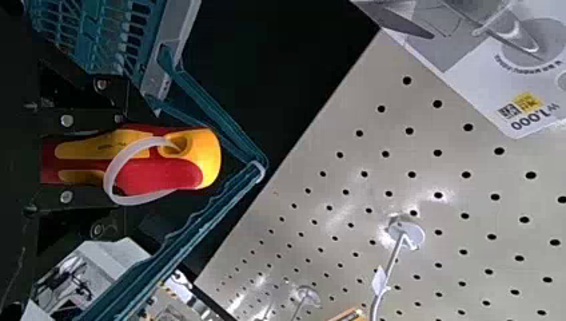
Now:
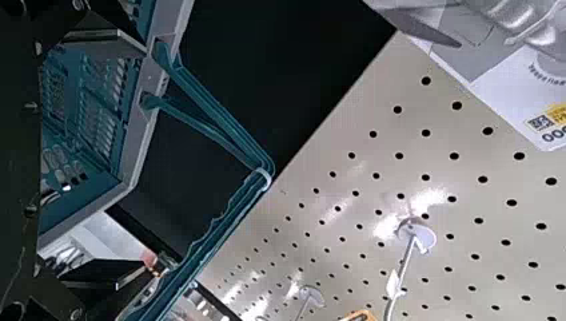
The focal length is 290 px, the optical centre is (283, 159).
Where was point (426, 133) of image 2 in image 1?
[410, 131]
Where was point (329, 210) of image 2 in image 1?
[321, 210]
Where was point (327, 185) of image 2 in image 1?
[318, 184]
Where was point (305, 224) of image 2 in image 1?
[298, 224]
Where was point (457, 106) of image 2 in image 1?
[437, 104]
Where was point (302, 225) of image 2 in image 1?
[295, 225]
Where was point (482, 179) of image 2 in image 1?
[465, 175]
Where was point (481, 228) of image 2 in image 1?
[467, 223]
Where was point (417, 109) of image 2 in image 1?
[400, 108]
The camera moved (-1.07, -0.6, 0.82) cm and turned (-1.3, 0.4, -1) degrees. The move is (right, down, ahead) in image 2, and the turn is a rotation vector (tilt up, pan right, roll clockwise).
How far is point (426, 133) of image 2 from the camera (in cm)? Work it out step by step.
Match in image 1: (410, 131)
Lens distortion: small
Corrected for the turn = (410, 131) rotated by (1.3, -0.4, 1) degrees = (408, 127)
Shift in x = 408 - 426 = -18 px
Pixels from centre = 408 - 283 = 125 px
Depth = (focal length × move right - pixels from centre × move ahead) / shift = (290 × (-1.07) - 125 × 0.82) / (-18) = (-310.3 - 102.5) / (-18) = -412.8 / (-18) = 22.9 cm
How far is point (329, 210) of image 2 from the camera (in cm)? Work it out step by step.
Match in image 1: (321, 210)
Lens distortion: small
Corrected for the turn = (321, 210) rotated by (1.3, -0.4, 1) degrees = (318, 204)
Shift in x = 318 - 329 = -11 px
Pixels from centre = 318 - 283 = 35 px
Depth = (focal length × move right - pixels from centre × move ahead) / shift = (290 × (-1.07) - 35 × 0.82) / (-11) = (-310.3 - 28.7) / (-11) = -339 / (-11) = 30.8 cm
